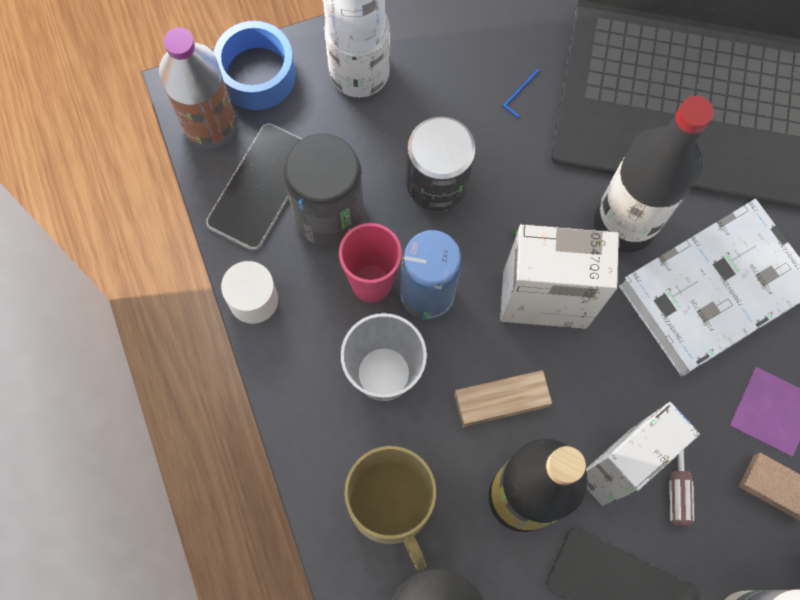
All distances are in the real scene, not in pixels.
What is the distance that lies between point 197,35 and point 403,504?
1357mm

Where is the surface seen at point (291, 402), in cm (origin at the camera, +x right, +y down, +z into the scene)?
(-12.2, 11.6, 120.2)

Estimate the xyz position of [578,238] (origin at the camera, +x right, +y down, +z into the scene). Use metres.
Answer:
(0.181, -0.062, 1.081)

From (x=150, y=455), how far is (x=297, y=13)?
3.136 ft

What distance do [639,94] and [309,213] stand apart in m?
0.445

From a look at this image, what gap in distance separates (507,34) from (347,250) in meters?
0.377

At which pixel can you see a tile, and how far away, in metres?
(770, 411), 1.204 metres

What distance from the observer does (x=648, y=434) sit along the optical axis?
3.352 ft

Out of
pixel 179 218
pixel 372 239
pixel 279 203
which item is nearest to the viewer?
pixel 372 239

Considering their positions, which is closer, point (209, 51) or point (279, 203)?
point (209, 51)

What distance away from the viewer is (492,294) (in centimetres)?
123.9

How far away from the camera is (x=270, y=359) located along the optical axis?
3.987ft

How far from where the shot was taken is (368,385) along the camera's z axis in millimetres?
1205

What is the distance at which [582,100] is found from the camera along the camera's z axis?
1.294 metres

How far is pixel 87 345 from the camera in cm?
169.1

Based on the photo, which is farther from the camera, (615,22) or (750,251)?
(615,22)

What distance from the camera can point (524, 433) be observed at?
3.925ft

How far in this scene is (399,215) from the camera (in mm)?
1264
